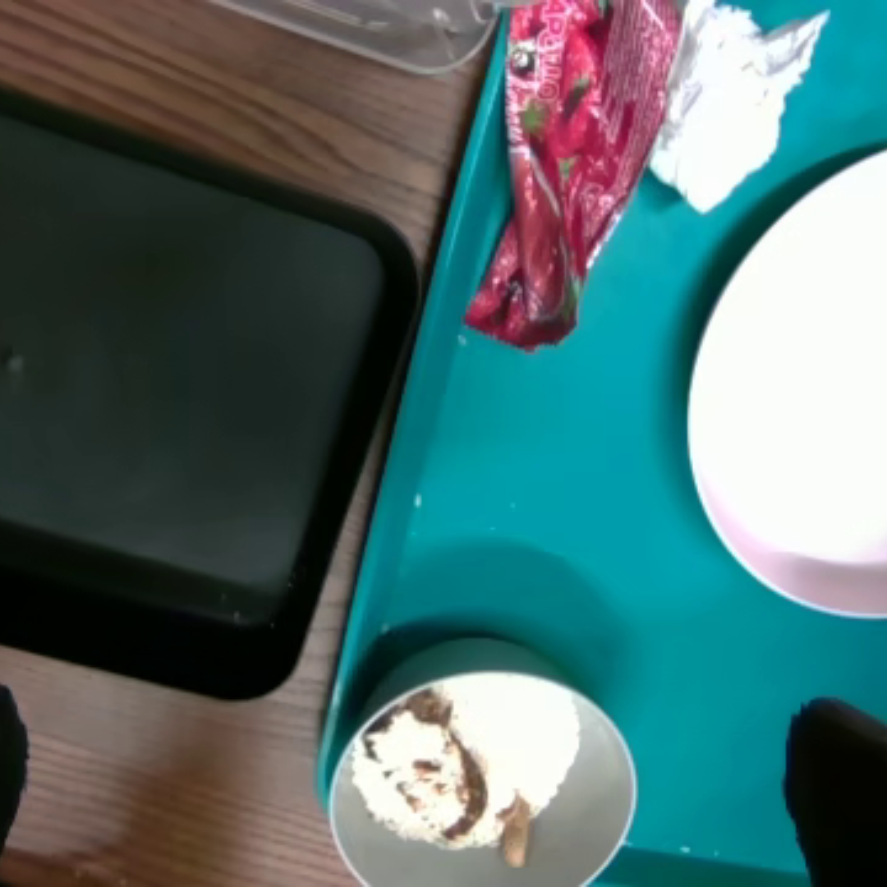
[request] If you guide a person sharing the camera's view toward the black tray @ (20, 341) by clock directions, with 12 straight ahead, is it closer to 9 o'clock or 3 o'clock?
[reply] 9 o'clock
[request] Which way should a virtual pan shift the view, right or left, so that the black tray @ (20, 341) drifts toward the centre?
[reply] left
